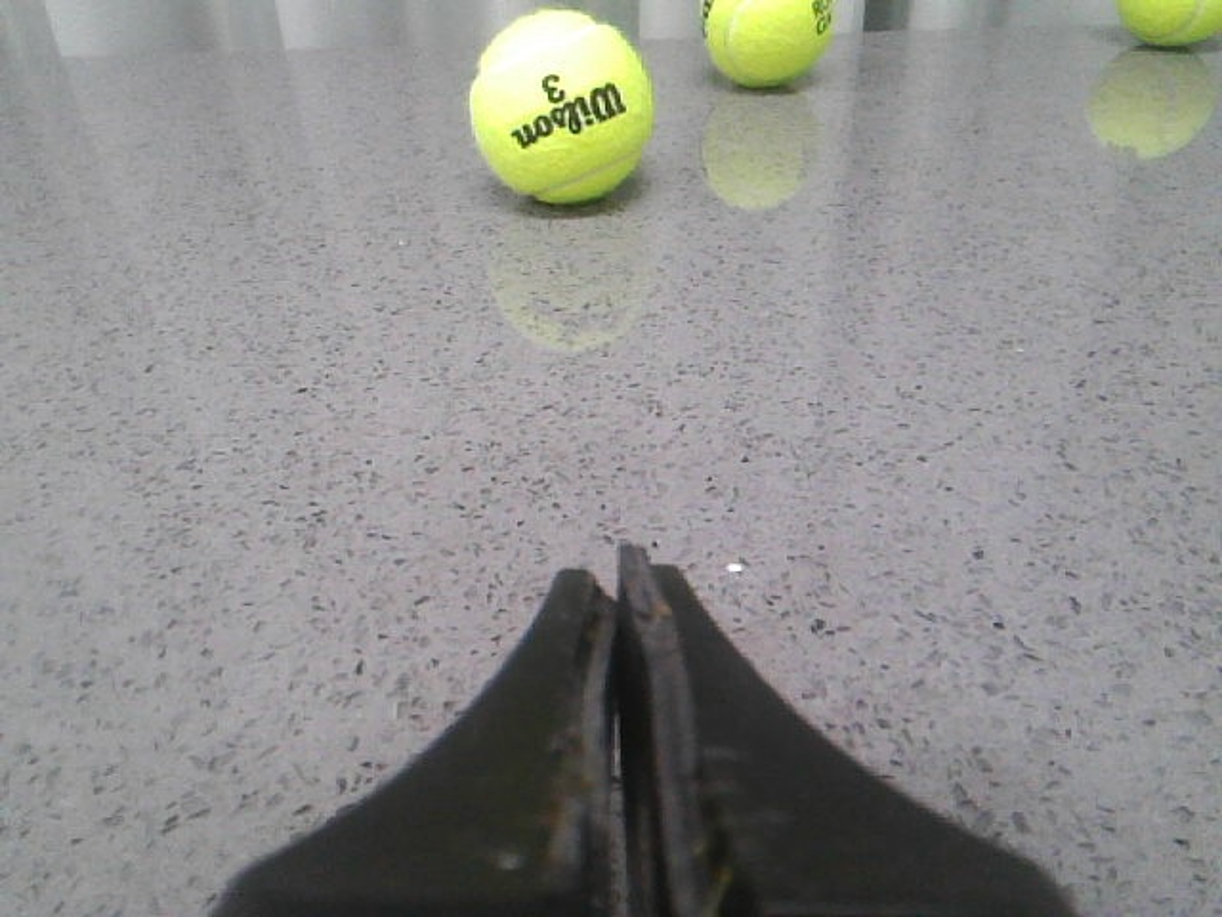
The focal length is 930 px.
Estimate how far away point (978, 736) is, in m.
0.158
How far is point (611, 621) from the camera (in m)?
0.112
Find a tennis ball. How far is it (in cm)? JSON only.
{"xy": [562, 94], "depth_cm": 32.7}
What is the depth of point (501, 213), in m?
0.363
